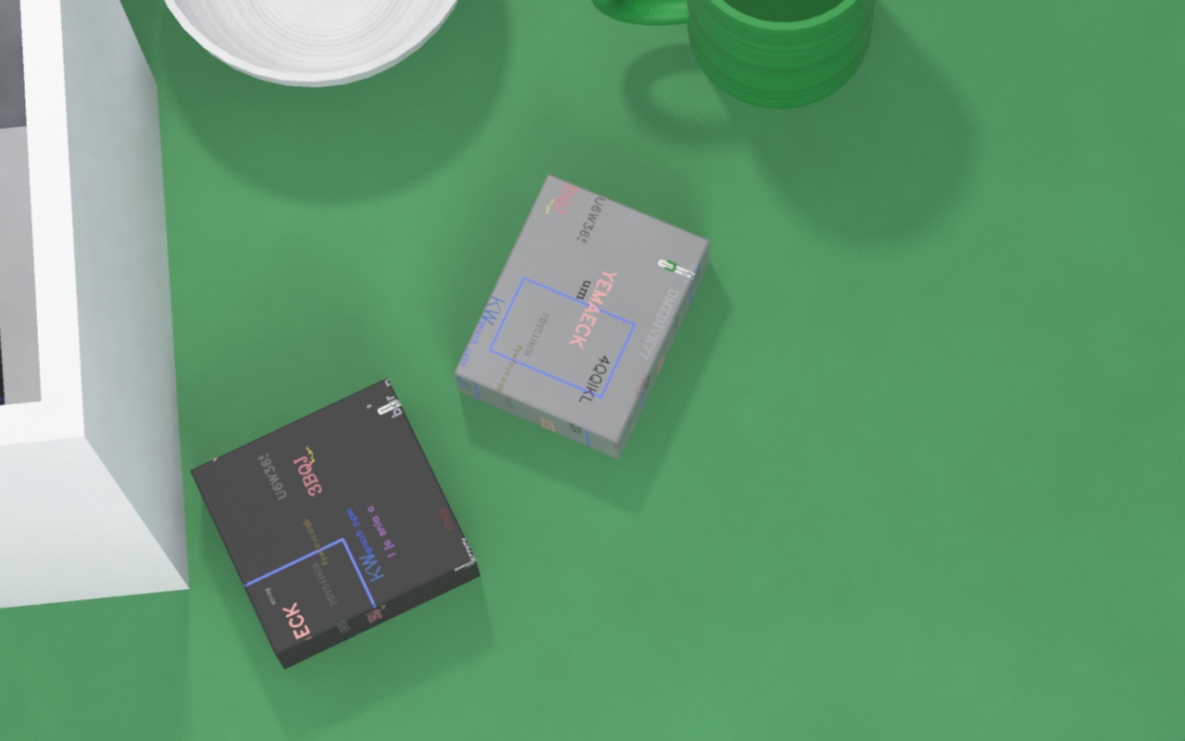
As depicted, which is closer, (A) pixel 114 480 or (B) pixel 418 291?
(A) pixel 114 480

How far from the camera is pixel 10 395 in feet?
4.251

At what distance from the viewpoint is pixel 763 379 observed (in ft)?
4.233

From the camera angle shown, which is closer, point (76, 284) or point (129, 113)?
point (76, 284)

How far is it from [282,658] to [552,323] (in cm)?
15.8

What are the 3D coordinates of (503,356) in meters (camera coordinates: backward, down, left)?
(-1.269, -0.005, 0.033)

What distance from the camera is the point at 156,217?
129.1 cm

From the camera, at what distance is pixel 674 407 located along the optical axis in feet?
4.227

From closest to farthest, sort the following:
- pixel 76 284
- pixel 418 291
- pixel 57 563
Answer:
pixel 76 284
pixel 57 563
pixel 418 291

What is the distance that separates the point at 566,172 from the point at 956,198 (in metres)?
0.149

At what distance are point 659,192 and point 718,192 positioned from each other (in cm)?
2.3

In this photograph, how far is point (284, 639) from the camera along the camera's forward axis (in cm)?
123.9

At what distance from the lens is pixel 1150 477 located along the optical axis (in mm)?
1275

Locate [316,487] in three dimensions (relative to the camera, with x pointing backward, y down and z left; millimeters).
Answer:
(-1254, 43, 101)

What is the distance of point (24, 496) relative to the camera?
1126 millimetres

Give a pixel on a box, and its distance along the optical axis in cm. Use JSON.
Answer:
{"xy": [335, 523], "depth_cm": 125.0}

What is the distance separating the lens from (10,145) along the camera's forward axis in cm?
132.3

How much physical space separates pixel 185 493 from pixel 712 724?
215mm
